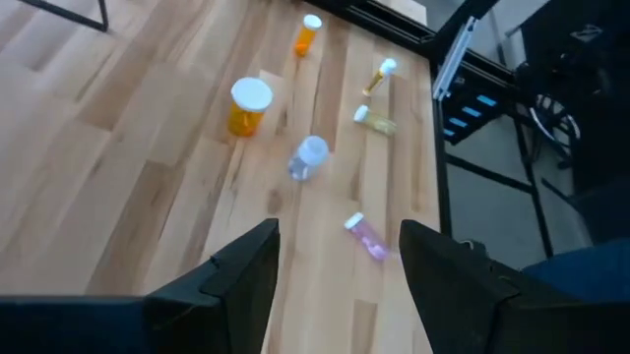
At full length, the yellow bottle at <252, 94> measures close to 2.9 inches.
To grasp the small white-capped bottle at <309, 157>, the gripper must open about 1.2 inches.
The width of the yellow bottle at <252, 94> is 1.6 inches.
